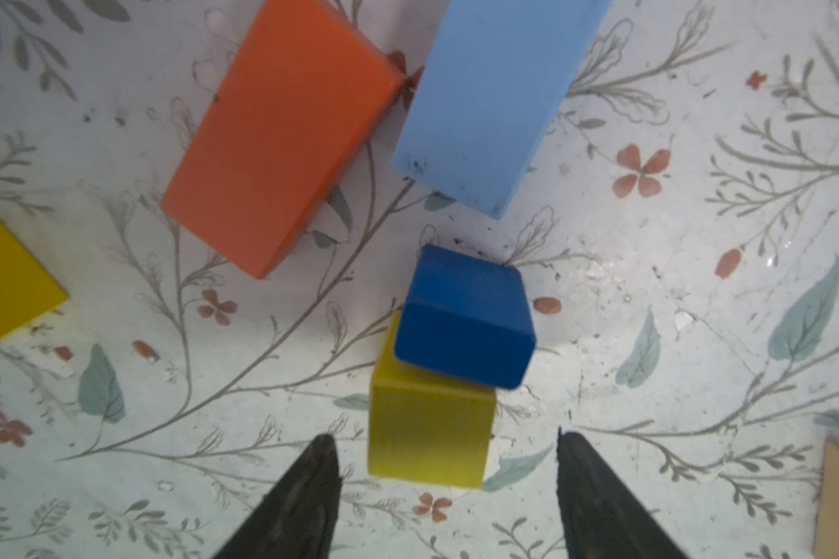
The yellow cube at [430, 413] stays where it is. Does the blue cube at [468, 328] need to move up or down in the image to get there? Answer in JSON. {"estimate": "down"}
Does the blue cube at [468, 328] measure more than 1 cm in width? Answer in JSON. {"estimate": true}
